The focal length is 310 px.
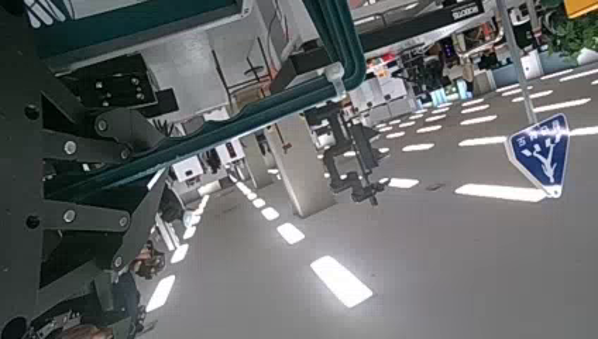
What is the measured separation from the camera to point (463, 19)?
1.684 meters

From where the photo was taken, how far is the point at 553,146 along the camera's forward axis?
6.214ft

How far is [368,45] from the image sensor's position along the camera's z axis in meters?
1.569

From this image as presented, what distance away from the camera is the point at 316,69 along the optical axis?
1478mm

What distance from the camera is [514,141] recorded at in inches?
72.35
